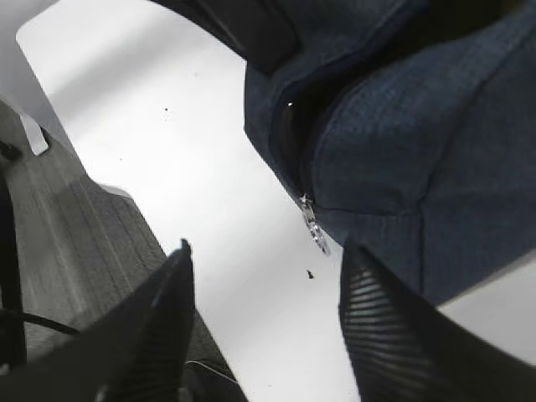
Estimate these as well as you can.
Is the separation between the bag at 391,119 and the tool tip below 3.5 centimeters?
no
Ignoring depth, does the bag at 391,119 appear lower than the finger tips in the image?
no
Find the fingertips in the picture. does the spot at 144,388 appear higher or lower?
lower
